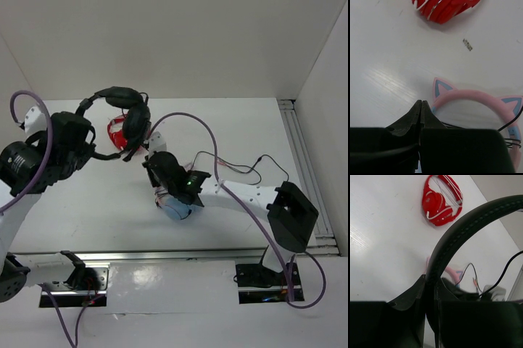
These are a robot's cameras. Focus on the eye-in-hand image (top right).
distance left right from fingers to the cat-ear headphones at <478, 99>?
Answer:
10.5 centimetres right
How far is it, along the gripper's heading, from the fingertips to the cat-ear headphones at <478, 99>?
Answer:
Approx. 7.8 centimetres
